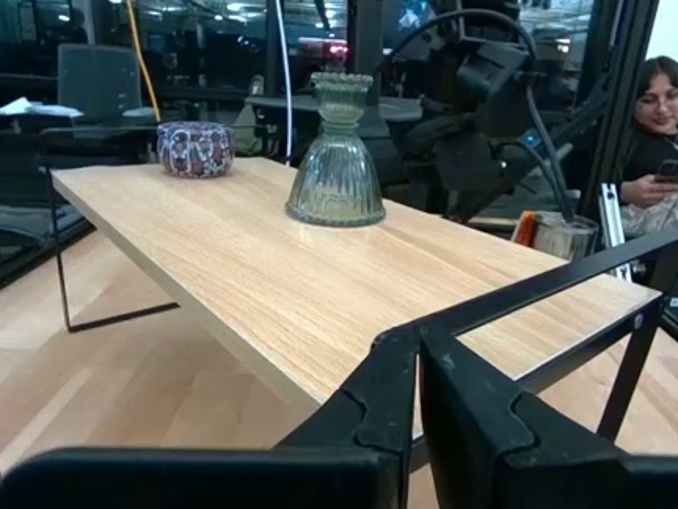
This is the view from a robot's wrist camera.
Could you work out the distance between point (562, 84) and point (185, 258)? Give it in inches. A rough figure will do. Approximately 150 inches.
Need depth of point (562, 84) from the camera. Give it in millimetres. Approximately 3487 millimetres.
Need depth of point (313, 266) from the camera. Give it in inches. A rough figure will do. Approximately 10 inches.
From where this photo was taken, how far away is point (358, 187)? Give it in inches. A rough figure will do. Approximately 13 inches.
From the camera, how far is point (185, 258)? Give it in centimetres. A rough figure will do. Approximately 26 centimetres.
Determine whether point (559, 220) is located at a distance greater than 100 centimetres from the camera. No.
